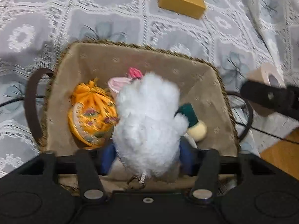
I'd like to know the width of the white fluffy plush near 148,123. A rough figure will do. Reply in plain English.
Best guess: 0.05 m.
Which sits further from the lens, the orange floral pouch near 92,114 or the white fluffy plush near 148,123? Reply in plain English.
Farther: the orange floral pouch
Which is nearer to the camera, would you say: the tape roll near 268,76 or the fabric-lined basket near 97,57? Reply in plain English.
It's the tape roll.
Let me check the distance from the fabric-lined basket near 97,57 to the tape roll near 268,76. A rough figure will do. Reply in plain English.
About 0.20 m.
